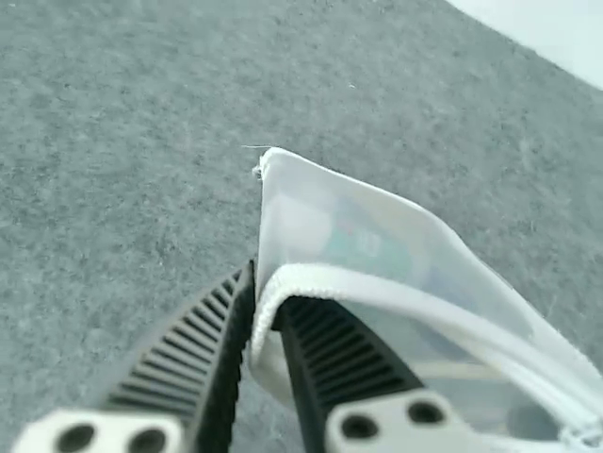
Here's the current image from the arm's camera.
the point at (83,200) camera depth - 30.6 cm
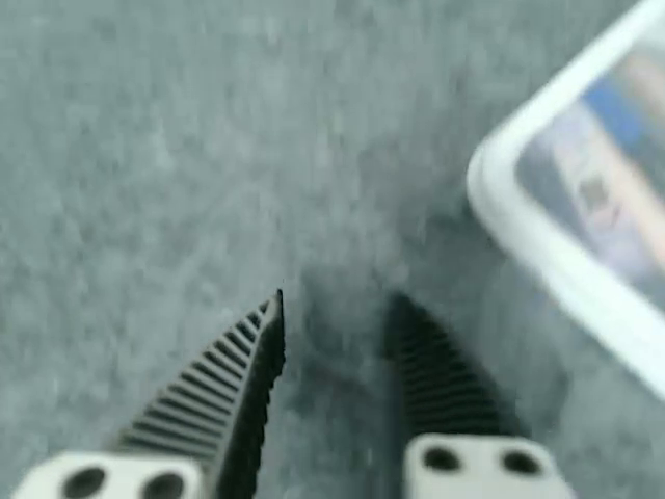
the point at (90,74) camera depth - 17.6 cm
